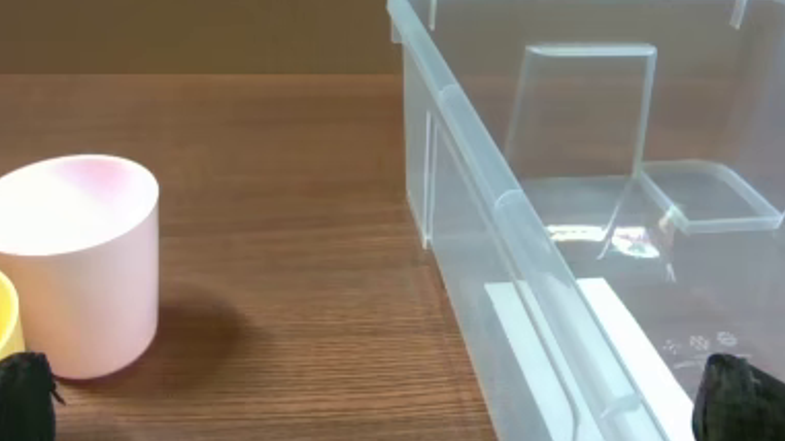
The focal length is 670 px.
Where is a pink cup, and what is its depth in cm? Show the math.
Position in the image: (62, 217)
Edge pixels: (39, 164), (139, 353)
Size in the image = sqrt((139 - 39)^2 + (353 - 164)^2) = 214 px
Actual size: about 9.9 cm
Distance = focal length * actual size / size in the image = 670 * 9.9 / 214 = 31.0 cm
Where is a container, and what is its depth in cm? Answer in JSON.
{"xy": [718, 176], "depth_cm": 48.4}
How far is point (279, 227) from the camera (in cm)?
41.4
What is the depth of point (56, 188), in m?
0.31
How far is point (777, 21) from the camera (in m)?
0.44
